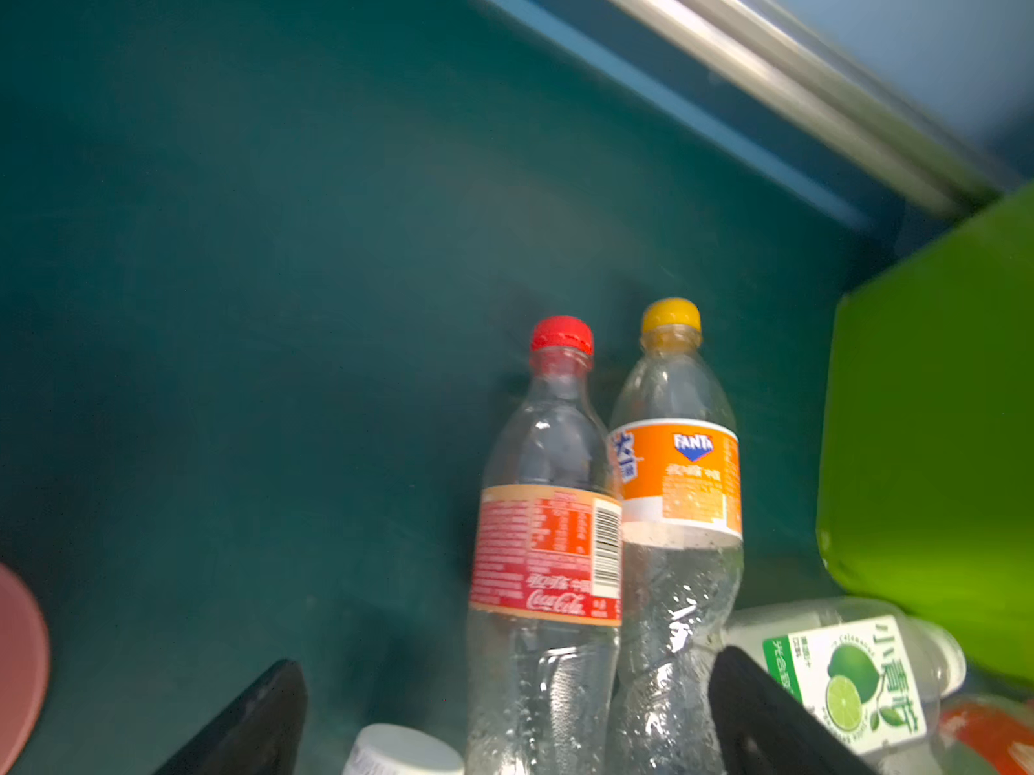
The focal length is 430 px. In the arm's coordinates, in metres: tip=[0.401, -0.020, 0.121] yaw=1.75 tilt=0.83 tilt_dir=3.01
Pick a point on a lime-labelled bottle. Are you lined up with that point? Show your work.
Lime-labelled bottle: pixel (864, 663)
Spot straight below the gripper: (418, 622)
Gap right in the image ≈ 0.214 m
Gap up in the image ≈ -0.023 m
Image right, in the arm's axes = (cos(yaw), sin(yaw)) = (cos(1.75), sin(1.75)) = (-0.178, 0.984)
Image up, in the arm's axes = (-sin(yaw), cos(yaw)) = (-0.984, -0.178)
Move = gap right × image right + gap up × image up = 0.214 × (-0.178, 0.984) + (-0.023) × (-0.984, -0.178) = (-0.015, 0.215) m
New position = tip + move = (0.401, -0.020) + (-0.015, 0.215) = (0.386, 0.195) m
Length of the move = √((-0.015)² + 0.215²) = 0.216 m
Lined up (within 0.02 m)? 0.216 ≥ 0.02, so no
